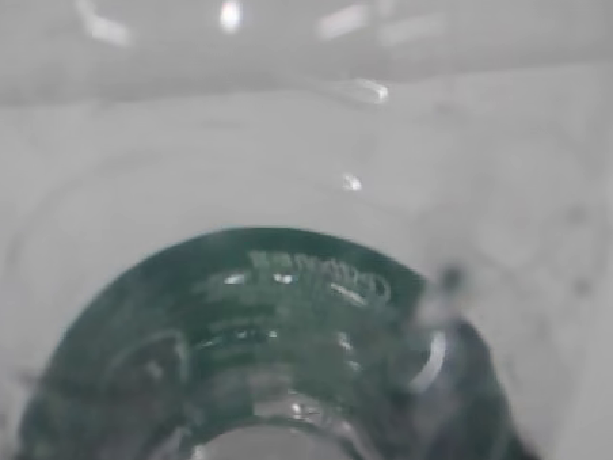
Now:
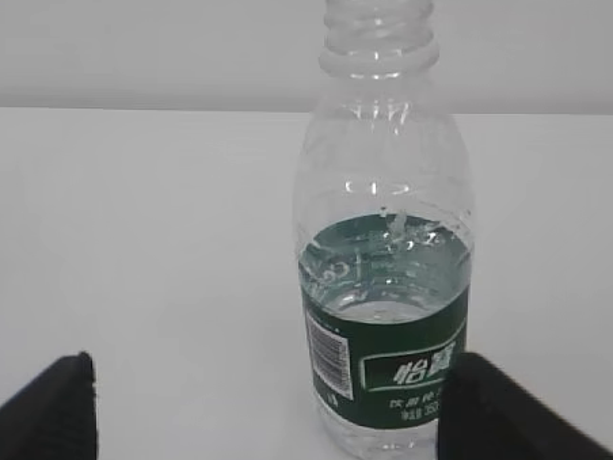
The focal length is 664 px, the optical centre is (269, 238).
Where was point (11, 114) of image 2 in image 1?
out of view
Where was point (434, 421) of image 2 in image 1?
out of view
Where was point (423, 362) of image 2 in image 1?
out of view
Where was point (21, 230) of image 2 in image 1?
out of view
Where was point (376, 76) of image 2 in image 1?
out of view
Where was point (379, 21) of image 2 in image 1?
out of view
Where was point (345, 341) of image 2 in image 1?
out of view
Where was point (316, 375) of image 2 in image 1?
out of view
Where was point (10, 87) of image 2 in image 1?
out of view
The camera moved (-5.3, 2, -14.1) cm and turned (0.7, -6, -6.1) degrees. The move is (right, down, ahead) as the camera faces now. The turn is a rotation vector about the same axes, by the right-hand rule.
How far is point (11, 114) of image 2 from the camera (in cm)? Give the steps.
Match in image 1: out of view, so can't triangulate
Estimated depth ≈ 58.2 cm
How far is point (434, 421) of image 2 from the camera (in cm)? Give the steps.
Match in image 1: out of view, so can't triangulate
Estimated depth ≈ 24.4 cm
